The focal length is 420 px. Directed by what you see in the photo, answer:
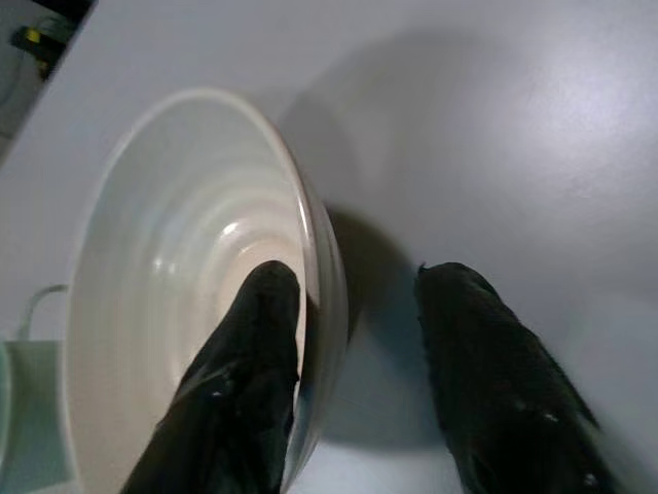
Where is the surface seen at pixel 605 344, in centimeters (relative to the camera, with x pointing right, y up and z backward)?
(7.0, -2.5, -10.5)

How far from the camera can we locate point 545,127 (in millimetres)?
121

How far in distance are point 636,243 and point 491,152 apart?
0.046 meters

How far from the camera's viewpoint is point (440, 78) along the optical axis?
0.145 metres

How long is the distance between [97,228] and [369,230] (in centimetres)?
11.9

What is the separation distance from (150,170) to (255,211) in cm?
4.6

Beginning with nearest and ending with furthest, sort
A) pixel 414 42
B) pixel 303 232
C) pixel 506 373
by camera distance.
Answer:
1. pixel 506 373
2. pixel 303 232
3. pixel 414 42

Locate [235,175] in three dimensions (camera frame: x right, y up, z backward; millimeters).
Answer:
(-37, 27, -168)

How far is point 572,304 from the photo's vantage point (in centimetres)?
11.1

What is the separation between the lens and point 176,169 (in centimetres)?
17.1

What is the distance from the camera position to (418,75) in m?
0.151

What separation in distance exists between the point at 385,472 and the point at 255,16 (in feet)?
0.729

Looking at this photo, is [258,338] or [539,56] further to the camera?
[539,56]

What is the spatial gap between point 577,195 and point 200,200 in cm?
13.8

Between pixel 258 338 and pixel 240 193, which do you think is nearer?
pixel 258 338

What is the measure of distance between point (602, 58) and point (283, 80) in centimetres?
13.2

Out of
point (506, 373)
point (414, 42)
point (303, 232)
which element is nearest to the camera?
point (506, 373)

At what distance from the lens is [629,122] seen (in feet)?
0.362

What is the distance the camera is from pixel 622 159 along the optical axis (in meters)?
0.109

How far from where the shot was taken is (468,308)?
8.1 centimetres

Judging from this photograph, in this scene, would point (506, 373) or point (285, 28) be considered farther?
point (285, 28)

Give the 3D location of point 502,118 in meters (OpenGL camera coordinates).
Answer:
(0.054, 0.038, -0.129)

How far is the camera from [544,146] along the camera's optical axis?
122 mm
